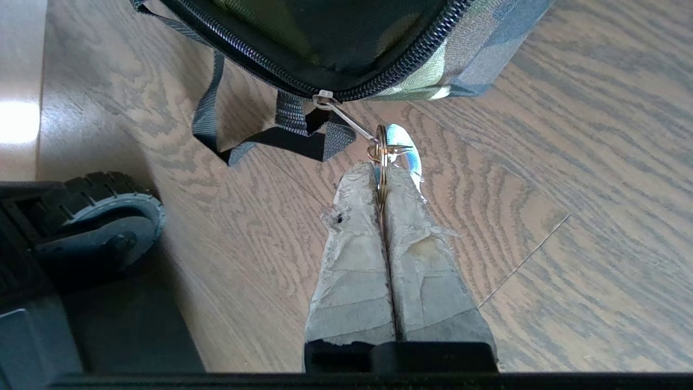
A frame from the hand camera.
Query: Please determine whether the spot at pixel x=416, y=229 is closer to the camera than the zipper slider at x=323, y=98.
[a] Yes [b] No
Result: a
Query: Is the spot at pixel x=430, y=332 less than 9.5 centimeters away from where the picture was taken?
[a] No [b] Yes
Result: b
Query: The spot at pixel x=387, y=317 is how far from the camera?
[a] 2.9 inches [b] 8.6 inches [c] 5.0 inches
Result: a
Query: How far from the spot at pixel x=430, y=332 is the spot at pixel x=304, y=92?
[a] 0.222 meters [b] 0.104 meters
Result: b
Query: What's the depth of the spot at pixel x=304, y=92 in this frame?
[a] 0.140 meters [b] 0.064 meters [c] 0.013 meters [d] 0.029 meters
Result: a
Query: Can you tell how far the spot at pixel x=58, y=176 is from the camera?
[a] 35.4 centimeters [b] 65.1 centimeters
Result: b
